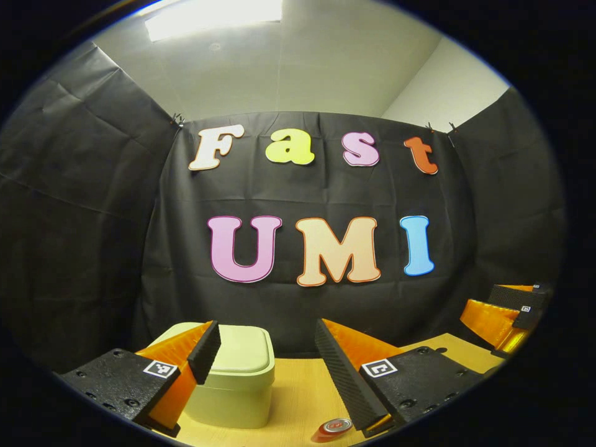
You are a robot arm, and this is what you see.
Give the depth of point column 395, row 351 relative to the camera. I need it in centimetres. 7.9 centimeters
Give the depth of point column 151, row 223 relative to the camera. I need it in centimetres. 68.8 centimeters
Give the depth of point column 273, row 338 relative to the camera. I need it in centimetres. 63.8 centimeters
Give the depth of point column 266, row 157 relative to the camera. I need it in centimetres. 78.3 centimeters
Give the depth of point column 160, row 175 relative to the camera. I need it in centimetres. 73.9 centimeters
Give the depth of point column 113, row 294 relative to the camera. I need it in centimetres. 44.1 centimeters
Along the viewing direction, how far away is point column 312, row 159 (centimetres)? 78.6 centimeters
